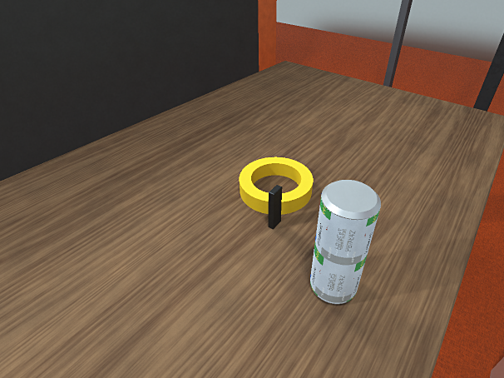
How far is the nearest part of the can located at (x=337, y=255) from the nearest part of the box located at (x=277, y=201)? 82 mm.
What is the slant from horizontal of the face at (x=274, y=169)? 90°.
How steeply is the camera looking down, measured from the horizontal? 39°.
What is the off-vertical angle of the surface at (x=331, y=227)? 0°.
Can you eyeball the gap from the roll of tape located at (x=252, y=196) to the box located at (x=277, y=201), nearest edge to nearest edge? 9 mm.
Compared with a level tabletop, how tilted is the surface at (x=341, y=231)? 90°.
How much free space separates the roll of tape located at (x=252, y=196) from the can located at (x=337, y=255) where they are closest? 99 mm.
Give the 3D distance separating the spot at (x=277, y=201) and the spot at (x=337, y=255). 133 mm.
